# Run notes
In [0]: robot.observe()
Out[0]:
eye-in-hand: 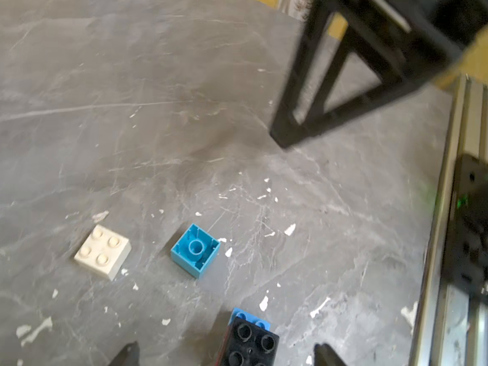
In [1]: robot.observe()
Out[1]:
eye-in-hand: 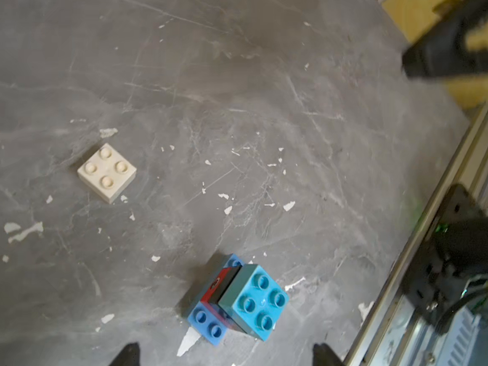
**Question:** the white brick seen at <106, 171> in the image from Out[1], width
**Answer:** about 0.036 metres

